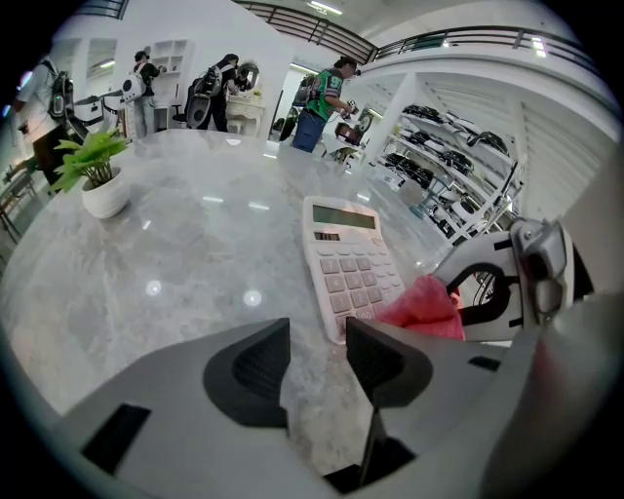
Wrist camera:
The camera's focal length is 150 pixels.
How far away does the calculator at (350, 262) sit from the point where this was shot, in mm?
Somewhere near 147 mm.
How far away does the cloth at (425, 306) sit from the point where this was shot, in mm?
Somewhere near 94 mm.
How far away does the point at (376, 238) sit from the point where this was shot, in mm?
Somewhere near 193 mm.
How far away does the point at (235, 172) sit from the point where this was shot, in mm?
Somewhere near 226 mm.
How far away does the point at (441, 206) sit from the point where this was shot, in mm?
Somewhere near 1295 mm.
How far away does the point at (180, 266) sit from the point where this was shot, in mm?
Somewhere near 100 mm.
